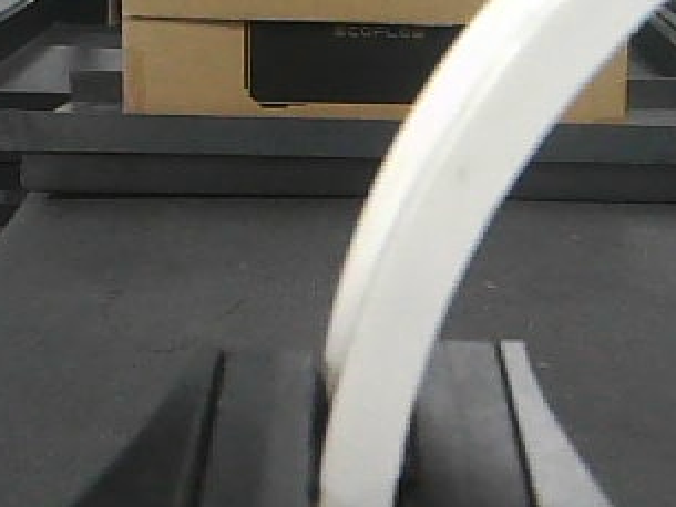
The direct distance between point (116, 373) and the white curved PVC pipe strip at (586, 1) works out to 679 mm.
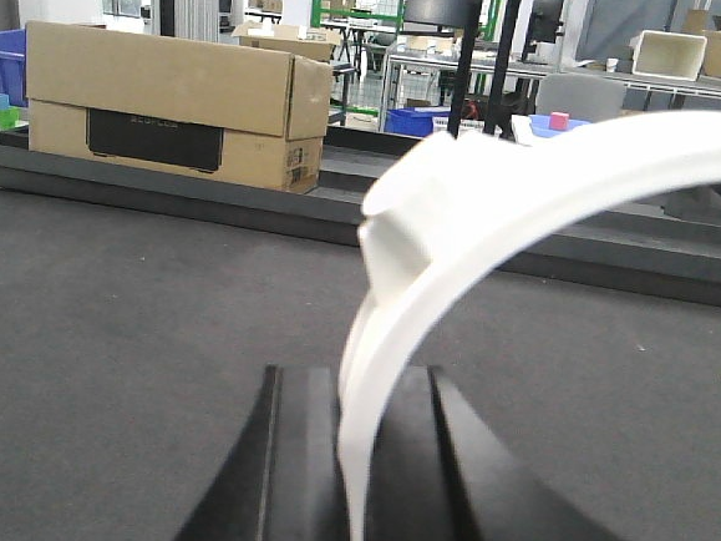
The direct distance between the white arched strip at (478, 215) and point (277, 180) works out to 946 mm.
